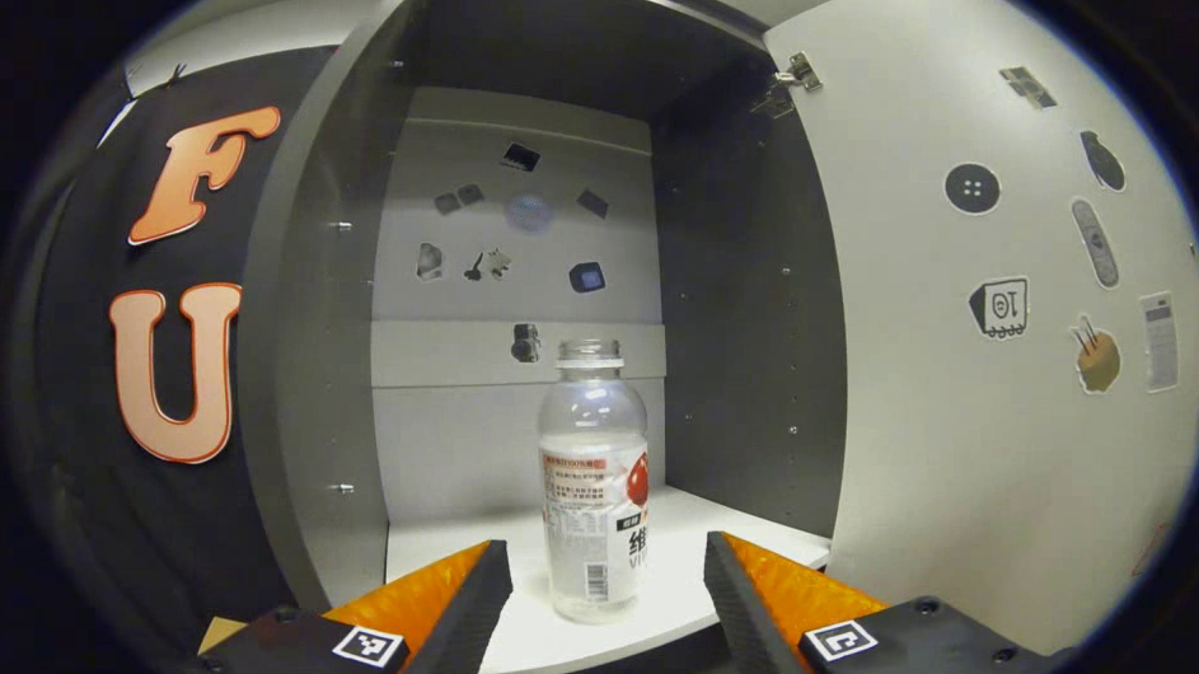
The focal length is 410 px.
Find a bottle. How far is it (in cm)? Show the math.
Position in the image: (595, 419)
Edges: (544, 482), (647, 479)
Size in the image = √((647 − 544)² + (482 − 479)²) = 103 px
True size ≈ 5.6 cm
Depth = focal length × true size / size in the image = 410 × 5.6 / 103 = 22.3 cm
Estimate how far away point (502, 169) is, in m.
0.438
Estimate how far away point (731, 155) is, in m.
0.377
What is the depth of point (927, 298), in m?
0.206
